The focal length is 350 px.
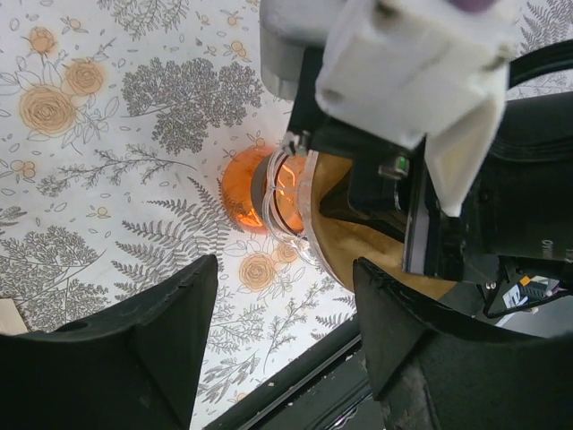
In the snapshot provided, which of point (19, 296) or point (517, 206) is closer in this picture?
point (517, 206)

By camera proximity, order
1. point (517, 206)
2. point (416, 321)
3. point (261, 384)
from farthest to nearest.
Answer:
point (261, 384) → point (517, 206) → point (416, 321)

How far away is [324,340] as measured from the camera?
413 mm

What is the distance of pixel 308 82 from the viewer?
6.2 centimetres

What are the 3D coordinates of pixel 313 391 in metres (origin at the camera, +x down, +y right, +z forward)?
(0.204, 0.031, 0.410)

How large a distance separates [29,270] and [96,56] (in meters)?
0.192

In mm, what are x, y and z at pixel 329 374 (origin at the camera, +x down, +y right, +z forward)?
(188, 51, 417)

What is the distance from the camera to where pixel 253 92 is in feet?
1.162

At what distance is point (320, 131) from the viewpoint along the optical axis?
0.063 metres

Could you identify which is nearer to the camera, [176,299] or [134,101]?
[176,299]

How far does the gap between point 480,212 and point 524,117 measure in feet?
0.103

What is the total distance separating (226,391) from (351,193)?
0.332 meters

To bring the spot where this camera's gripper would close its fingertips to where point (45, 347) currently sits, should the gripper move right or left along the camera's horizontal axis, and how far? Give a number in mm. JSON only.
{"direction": "left", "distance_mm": 29}

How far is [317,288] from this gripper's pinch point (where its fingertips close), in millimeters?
261

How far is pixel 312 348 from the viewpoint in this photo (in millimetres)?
407

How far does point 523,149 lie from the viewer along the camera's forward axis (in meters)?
0.102

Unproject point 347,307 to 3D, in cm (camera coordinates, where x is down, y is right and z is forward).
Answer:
(10.7, 7.2, 41.8)

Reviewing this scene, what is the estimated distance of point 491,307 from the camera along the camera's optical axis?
1.635 ft

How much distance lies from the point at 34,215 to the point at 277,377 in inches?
11.42

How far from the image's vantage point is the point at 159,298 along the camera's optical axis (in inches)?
3.71

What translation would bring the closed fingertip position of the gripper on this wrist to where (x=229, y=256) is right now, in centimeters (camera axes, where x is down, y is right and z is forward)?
(2.0, -5.8, 20.9)

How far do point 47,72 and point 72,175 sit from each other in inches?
3.39

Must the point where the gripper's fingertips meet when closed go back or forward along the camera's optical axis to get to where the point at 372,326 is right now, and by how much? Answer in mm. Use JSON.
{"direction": "back", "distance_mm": 36}

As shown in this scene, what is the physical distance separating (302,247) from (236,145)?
12.8 centimetres

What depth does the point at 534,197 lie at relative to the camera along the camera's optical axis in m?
0.102

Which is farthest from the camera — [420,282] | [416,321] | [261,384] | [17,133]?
[261,384]
